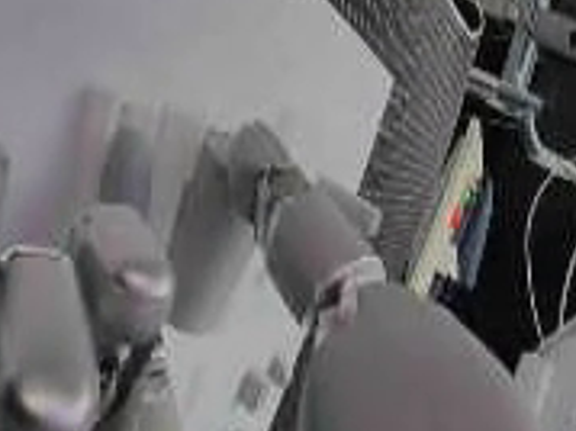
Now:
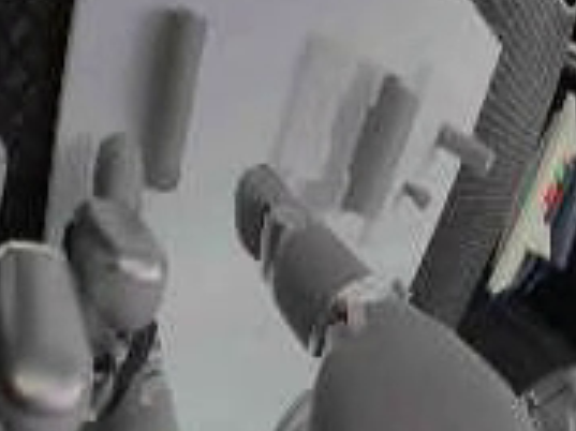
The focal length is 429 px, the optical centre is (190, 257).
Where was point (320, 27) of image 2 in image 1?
[110, 87]
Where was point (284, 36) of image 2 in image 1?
[47, 109]
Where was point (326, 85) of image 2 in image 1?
[131, 164]
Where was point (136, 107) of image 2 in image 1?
out of view
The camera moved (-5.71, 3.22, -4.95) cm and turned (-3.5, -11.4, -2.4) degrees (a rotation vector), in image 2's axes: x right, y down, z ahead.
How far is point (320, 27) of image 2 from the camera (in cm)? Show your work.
Match in image 1: (110, 87)
Lens distortion: too large to triangulate
Estimated depth ≈ 18.2 cm
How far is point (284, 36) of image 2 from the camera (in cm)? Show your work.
Match in image 1: (47, 109)
Lens distortion: too large to triangulate
Estimated depth ≈ 17.3 cm
